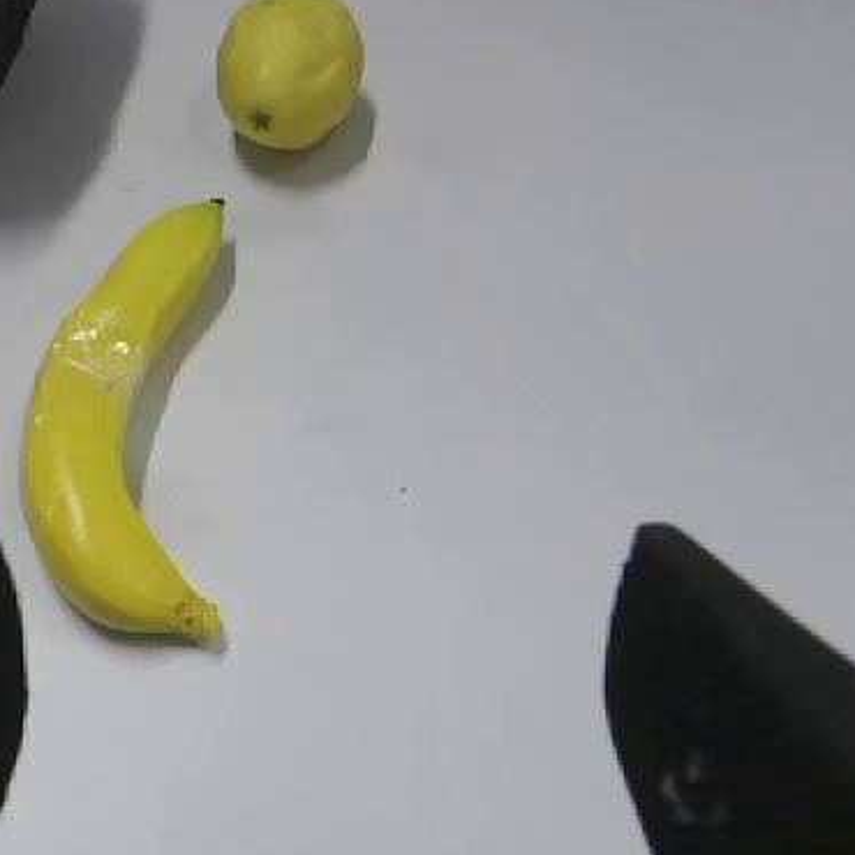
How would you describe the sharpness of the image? The image is somewhat soft and lacks fine detail.
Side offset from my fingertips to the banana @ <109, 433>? left: 67 millimetres
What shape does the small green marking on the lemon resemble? Star
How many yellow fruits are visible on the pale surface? Two yellow fruits
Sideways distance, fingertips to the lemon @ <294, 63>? left: 5 millimetres
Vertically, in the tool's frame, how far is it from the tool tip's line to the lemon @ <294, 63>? up: 4 millimetres
